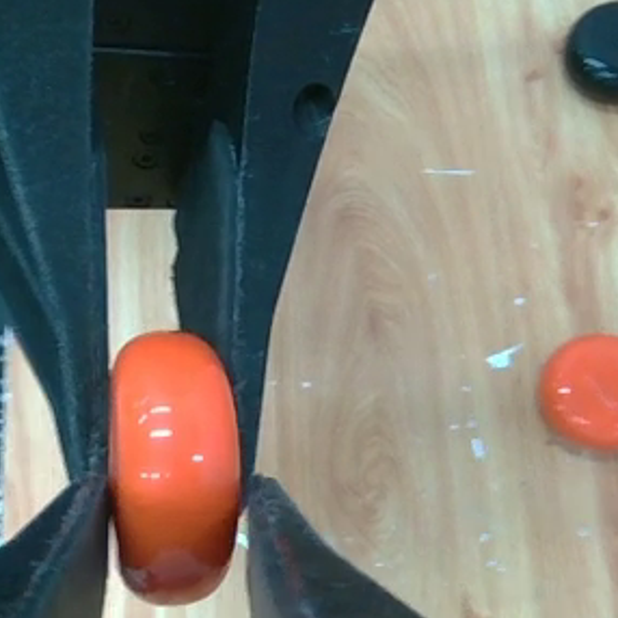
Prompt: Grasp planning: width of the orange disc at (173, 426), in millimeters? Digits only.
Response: 21

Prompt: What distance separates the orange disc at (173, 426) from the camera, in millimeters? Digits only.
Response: 135

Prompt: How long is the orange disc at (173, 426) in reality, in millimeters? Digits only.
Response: 46

